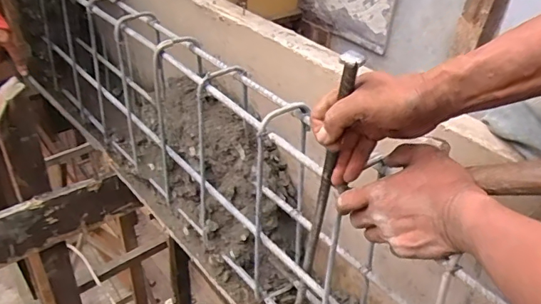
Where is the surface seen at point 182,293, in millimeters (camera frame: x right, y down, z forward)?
(-473, 757, 2457)

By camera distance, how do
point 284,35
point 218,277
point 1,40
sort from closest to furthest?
point 284,35, point 218,277, point 1,40

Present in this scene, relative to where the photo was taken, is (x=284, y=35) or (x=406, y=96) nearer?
(x=406, y=96)

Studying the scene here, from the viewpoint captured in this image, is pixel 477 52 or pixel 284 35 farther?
pixel 284 35

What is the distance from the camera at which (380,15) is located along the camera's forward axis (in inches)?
62.97

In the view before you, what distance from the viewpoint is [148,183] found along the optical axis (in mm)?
994

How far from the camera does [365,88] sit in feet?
1.370

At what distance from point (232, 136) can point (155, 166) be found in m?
0.260

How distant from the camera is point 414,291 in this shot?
68.6cm

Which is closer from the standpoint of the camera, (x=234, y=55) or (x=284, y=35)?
(x=284, y=35)

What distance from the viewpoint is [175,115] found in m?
0.886

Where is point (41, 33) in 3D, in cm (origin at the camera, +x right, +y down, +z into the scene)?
(-62.6, -32.5, 125.8)

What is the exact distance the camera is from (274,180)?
80.0cm

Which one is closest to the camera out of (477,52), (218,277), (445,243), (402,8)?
(477,52)

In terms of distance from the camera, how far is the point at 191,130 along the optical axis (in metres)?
0.836

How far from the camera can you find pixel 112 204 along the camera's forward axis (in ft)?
3.639

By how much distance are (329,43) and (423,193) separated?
4.834 ft

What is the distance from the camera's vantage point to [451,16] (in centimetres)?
149.4

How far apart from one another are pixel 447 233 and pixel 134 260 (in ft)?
6.490

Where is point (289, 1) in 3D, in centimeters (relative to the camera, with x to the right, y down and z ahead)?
(7.1, -58.3, 183.3)

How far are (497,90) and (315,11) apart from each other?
1489 millimetres

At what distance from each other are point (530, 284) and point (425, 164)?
18.1 cm

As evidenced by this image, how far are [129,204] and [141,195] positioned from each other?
0.498 feet
